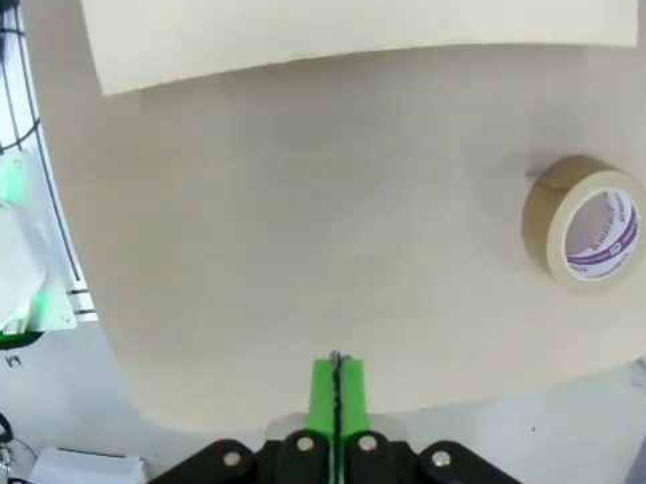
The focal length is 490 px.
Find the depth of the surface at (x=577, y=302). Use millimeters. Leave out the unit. 421
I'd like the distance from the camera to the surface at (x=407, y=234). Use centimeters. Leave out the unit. 39
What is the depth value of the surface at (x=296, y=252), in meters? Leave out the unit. 0.40
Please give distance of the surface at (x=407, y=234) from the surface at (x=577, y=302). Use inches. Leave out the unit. 7
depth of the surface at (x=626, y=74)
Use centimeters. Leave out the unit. 33
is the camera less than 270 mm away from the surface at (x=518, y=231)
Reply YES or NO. NO.
